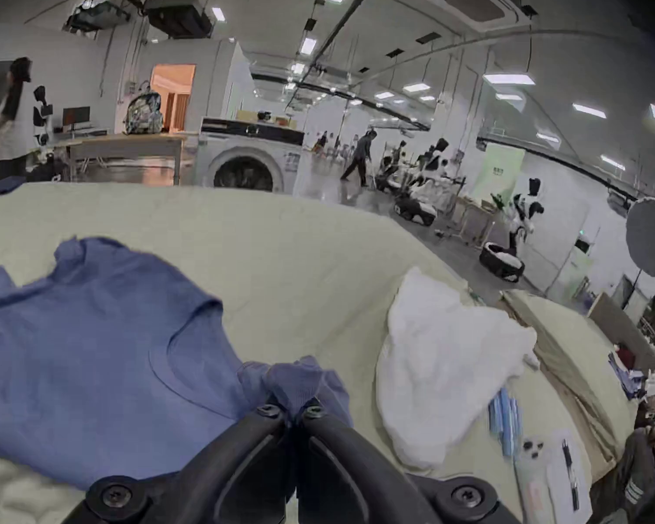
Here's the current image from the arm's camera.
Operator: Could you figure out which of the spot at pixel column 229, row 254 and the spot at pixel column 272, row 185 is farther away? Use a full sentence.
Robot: Of the two, the spot at pixel column 229, row 254 and the spot at pixel column 272, row 185, the farther is the spot at pixel column 272, row 185.
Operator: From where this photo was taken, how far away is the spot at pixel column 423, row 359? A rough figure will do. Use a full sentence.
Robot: Looking through the camera, the spot at pixel column 423, row 359 is about 29cm away.
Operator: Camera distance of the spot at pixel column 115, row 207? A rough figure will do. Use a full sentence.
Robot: The distance from the camera to the spot at pixel column 115, row 207 comes out to 48cm.
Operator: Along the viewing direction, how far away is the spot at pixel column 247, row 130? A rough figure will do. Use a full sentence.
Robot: The distance from the camera to the spot at pixel column 247, row 130 is 119cm.
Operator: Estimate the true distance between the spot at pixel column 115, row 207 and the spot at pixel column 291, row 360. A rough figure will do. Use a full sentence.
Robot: Taking depth into account, the spot at pixel column 115, row 207 and the spot at pixel column 291, row 360 are 62cm apart.
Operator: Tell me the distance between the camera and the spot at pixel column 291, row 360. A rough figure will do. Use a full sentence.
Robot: The distance from the camera to the spot at pixel column 291, row 360 is 26cm.
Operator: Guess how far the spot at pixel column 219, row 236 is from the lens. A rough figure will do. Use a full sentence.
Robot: The spot at pixel column 219, row 236 lies at roughly 48cm from the camera.
